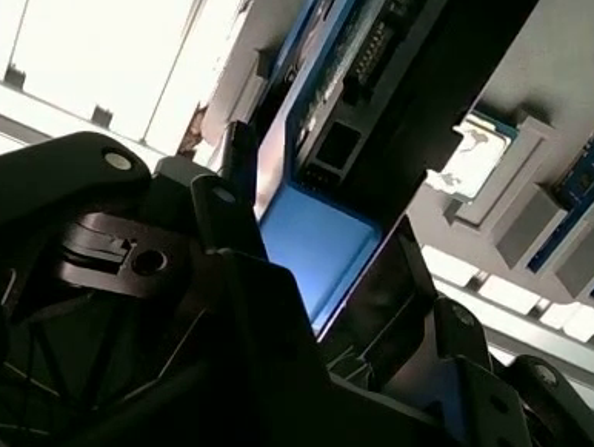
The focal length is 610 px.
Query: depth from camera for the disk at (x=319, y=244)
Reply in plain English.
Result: Close to 11.8 cm.
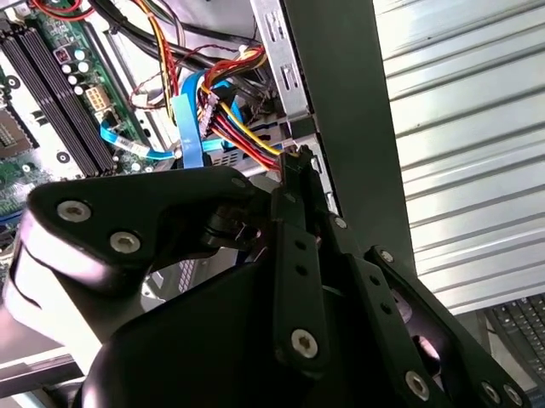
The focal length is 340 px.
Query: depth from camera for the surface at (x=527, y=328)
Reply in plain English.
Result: Close to 58.4 cm.
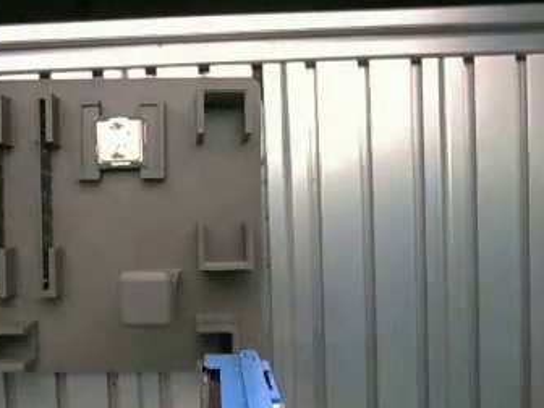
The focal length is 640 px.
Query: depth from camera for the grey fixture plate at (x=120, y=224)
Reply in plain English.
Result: Close to 46.6 cm.
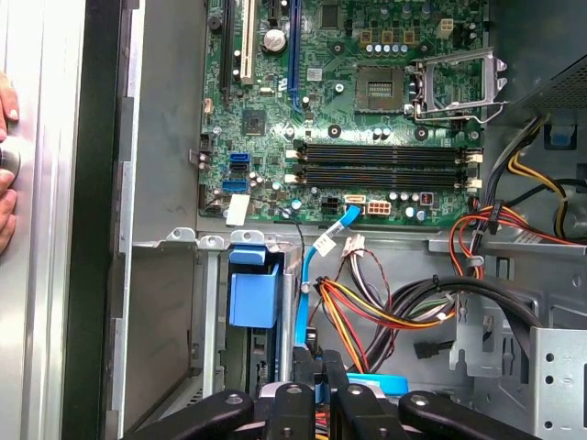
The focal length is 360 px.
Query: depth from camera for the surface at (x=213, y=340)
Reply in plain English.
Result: Close to 18.2 cm.
